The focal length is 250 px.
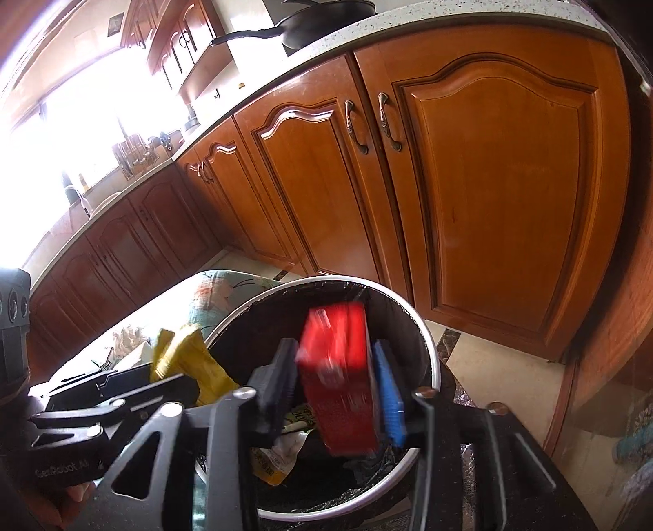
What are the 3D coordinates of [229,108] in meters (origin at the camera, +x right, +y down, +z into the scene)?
(-0.306, -0.517, 0.578)

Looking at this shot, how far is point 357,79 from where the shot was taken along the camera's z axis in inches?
13.39

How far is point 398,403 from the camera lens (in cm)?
7.6

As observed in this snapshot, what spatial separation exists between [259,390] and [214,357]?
0.160 meters

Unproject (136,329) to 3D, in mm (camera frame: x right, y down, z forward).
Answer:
(-289, 70, 287)

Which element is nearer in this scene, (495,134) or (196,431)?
(196,431)

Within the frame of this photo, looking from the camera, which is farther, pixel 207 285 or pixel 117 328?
pixel 207 285

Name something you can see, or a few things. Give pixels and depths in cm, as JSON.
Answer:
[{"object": "blurred red drink carton", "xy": [339, 380], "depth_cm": 10.5}]

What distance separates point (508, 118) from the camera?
0.247 metres

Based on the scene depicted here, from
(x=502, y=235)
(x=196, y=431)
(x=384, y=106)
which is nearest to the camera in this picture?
(x=196, y=431)

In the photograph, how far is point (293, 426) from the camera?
19.0 centimetres

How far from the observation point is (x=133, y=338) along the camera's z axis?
0.890ft

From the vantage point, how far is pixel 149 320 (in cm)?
35.5

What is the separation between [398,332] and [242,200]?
0.932 m

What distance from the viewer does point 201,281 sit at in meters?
0.383

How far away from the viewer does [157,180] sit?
1156 mm

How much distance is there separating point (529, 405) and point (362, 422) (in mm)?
618

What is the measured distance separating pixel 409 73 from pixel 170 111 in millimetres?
2167
